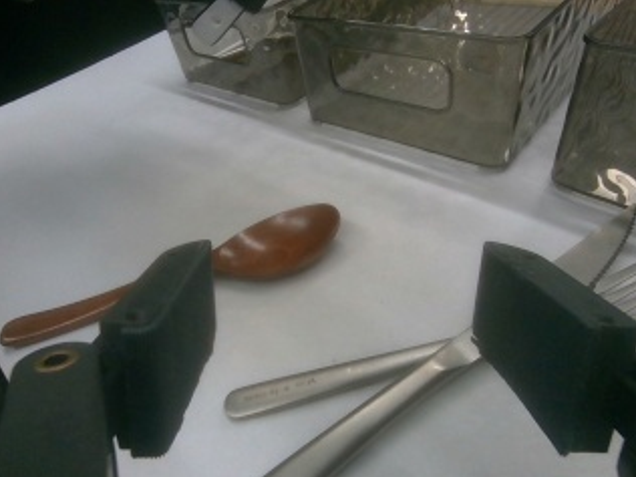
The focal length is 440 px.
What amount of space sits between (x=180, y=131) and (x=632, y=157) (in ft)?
0.992

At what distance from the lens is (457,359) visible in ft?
0.549

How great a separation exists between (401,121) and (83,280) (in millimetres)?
212

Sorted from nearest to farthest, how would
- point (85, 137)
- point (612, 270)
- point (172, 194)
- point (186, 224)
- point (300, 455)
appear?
1. point (300, 455)
2. point (612, 270)
3. point (186, 224)
4. point (172, 194)
5. point (85, 137)

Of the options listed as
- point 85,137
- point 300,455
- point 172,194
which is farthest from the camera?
point 85,137

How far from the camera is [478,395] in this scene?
0.545ft

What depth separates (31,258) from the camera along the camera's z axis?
0.269 metres

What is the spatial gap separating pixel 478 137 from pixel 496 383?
0.138 m

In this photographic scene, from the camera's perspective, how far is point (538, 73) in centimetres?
23.1

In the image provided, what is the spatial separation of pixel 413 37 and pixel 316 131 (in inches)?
4.19

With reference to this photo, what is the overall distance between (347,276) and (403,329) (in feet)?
0.132

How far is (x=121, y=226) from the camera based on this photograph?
277 mm

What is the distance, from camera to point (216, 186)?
0.291 meters

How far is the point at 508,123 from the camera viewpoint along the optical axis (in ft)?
0.767

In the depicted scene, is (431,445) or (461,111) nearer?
(431,445)

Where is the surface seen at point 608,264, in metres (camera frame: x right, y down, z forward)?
(0.123, 0.011, 0.188)

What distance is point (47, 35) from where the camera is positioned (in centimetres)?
96.1

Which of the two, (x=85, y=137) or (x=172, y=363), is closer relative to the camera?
(x=172, y=363)

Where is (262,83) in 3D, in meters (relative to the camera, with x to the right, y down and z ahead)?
(-0.045, -0.125, 0.352)

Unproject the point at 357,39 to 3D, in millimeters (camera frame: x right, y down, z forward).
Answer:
(23, -116, 255)

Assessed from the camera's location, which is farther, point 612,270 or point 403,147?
point 403,147

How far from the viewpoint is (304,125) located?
0.329 meters

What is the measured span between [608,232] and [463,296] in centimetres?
7.2
